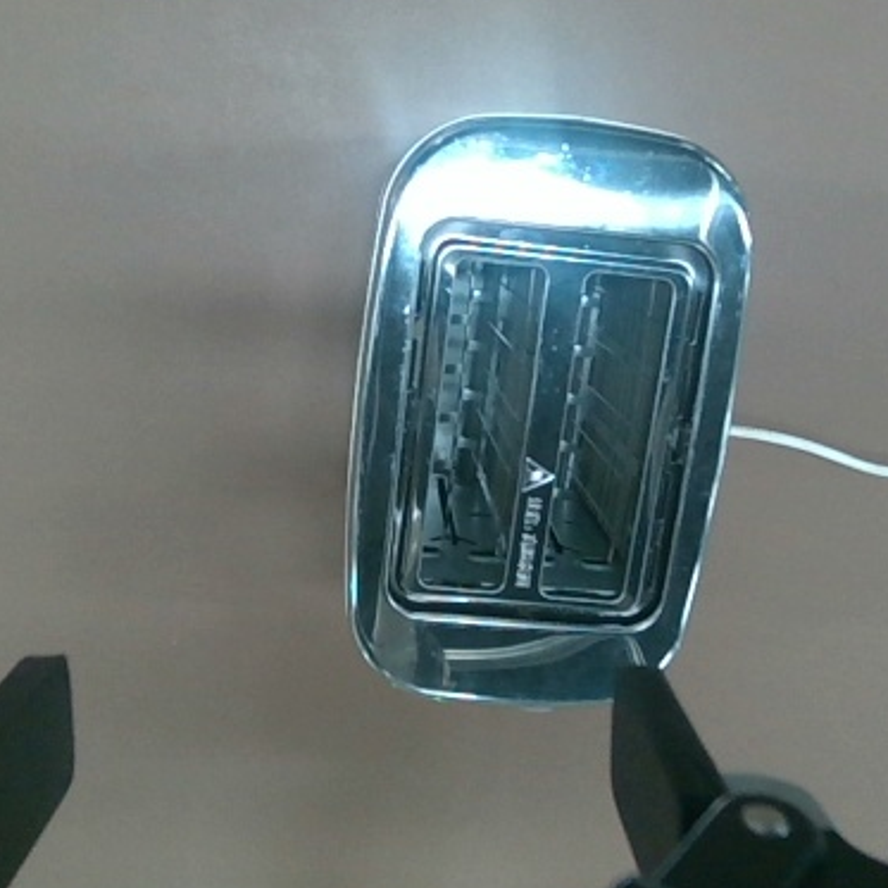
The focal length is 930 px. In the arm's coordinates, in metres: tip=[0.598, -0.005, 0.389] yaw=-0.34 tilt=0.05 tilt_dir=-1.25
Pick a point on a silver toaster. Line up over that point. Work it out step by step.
Silver toaster: pixel (546, 408)
Going straight down, the gripper lands at: (362, 412)
Gap right in the picture ≈ 0.076 m
Gap up in the picture ≈ 0.000 m
Picture right, in the arm's axes = (cos(yaw), sin(yaw)) = (cos(-0.34), sin(-0.34)) = (0.943, -0.333)
Picture up, in the arm's axes = (-sin(yaw), cos(yaw)) = (0.333, 0.943)
Move = gap right * picture right + gap up * picture up = 0.076 * (0.943, -0.333) + 0.000 * (0.333, 0.943) = (0.072, -0.025) m
Target = tip + move = (0.598, -0.005) + (0.072, -0.025) = (0.670, -0.030) m
Distance to move = sqrt(0.072^2 + (-0.025)^2) = 0.076 m
Already lined up (within 0.02 m)? 0.076 >= 0.02, so no
